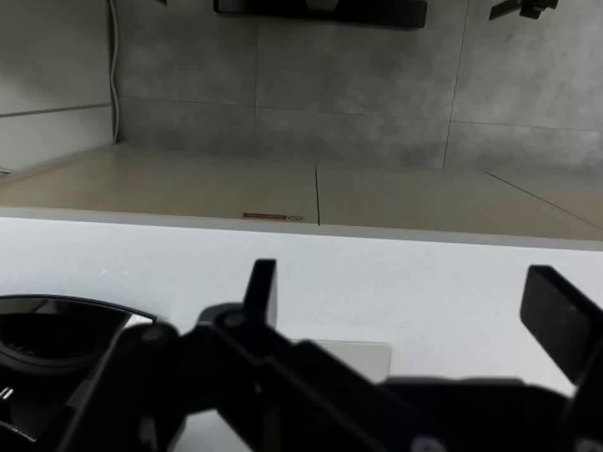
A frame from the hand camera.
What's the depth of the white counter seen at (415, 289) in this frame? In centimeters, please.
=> 63.4 cm.
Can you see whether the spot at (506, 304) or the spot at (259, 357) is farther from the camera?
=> The spot at (506, 304) lies farther out.
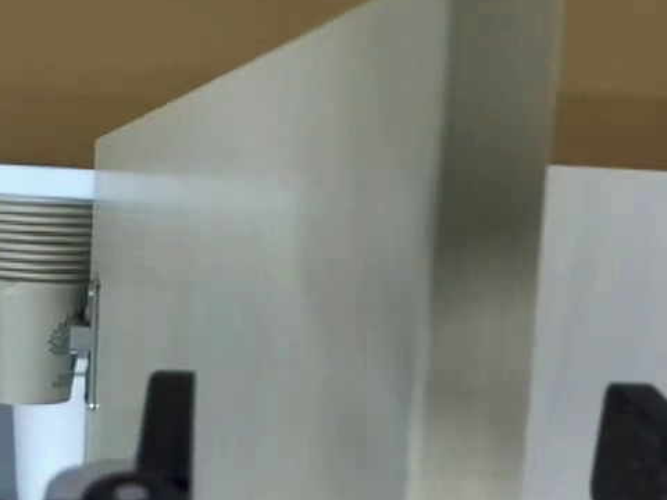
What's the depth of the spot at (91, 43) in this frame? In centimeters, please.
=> 81.9 cm.
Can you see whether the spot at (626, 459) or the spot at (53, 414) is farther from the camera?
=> The spot at (53, 414) lies farther out.
